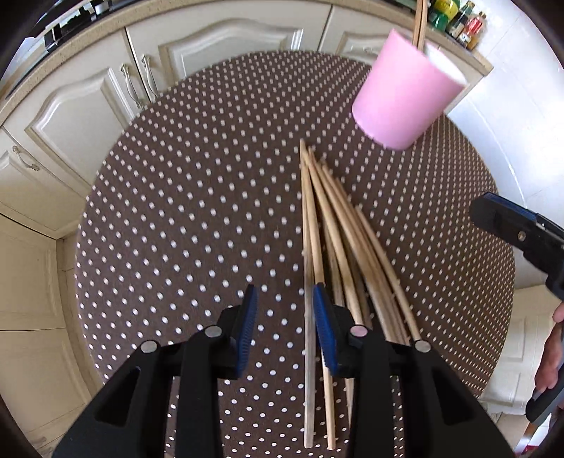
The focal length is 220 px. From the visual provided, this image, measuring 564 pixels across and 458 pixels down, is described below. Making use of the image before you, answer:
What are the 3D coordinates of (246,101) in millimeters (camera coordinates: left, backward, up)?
(36, -178, 129)

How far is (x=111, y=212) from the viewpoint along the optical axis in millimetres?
132

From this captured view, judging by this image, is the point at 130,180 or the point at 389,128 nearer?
the point at 130,180

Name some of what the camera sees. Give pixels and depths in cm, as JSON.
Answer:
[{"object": "round polka-dot worktop", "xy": [197, 197], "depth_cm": 14.6}, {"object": "pink cup", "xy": [405, 94], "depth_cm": 12.5}]

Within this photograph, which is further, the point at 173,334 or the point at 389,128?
the point at 389,128

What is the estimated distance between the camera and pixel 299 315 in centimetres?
13.8

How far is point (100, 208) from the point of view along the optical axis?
131 mm

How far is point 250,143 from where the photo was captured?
164 millimetres

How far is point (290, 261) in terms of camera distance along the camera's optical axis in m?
0.146

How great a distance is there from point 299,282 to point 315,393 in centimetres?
8.5

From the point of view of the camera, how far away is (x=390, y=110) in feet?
0.484

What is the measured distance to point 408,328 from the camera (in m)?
0.146

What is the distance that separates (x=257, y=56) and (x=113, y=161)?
205mm

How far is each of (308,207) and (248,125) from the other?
90 millimetres

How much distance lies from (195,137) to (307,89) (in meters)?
0.129

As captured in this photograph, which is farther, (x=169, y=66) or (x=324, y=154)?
(x=169, y=66)

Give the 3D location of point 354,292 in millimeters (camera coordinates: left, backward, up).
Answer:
(-49, -141, -39)

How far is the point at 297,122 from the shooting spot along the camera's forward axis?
0.177 meters
